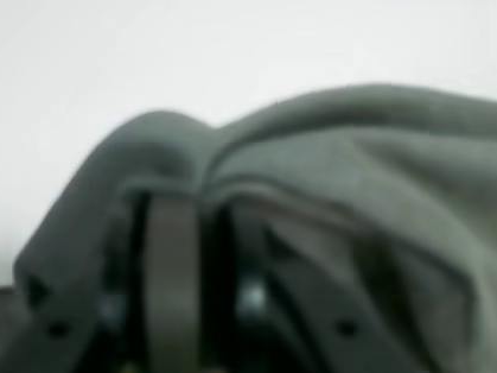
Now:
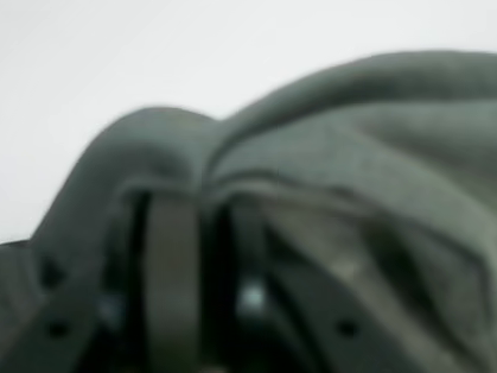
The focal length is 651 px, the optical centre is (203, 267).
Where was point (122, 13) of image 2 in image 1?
[90, 63]
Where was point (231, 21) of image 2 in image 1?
[194, 73]
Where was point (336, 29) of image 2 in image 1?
[291, 82]
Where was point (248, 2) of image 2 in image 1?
[209, 55]
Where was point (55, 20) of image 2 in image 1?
[24, 68]
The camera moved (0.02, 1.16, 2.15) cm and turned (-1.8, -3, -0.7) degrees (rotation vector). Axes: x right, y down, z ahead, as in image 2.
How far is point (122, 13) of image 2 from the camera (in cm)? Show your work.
Same point in image 1: (90, 63)
Lens distortion: small
Corrected for the turn = (90, 63) rotated by (1.8, 3, 0.7) degrees = (126, 41)
Disparity in y = 41 - 13 = 28 px
Pixels from centre = 41 - 267 = -226 px
Depth = (focal length × move down - pixels from centre × move ahead) / disparity = (651 × 1.16 - (-226) × 2.15) / 28 = (755.16 - (-485.9)) / 28 = 1241.06 / 28 = 44.3 cm
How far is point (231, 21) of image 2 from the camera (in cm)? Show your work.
Same point in image 1: (194, 73)
Lens distortion: small
Corrected for the turn = (194, 73) rotated by (1.8, 3, 0.7) degrees = (231, 50)
Disparity in y = 50 - 21 = 29 px
Pixels from centre = 50 - 267 = -217 px
Depth = (focal length × move down - pixels from centre × move ahead) / disparity = (651 × 1.16 - (-217) × 2.15) / 29 = (755.16 - (-466.55)) / 29 = 1221.71 / 29 = 42.1 cm
